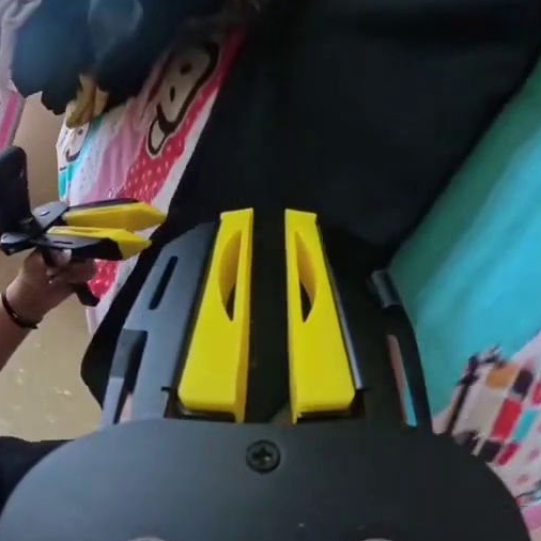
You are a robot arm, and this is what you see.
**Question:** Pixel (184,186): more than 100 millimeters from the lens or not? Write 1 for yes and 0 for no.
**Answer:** 1

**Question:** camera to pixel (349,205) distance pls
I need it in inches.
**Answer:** 6.5 inches.

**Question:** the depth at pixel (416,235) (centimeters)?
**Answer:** 15.3 centimeters.

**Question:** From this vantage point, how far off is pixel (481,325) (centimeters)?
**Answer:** 13.1 centimeters.

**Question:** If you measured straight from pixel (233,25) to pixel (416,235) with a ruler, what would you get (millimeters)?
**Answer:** 263 millimeters.

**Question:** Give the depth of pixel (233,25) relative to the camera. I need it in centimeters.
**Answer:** 23.0 centimeters.

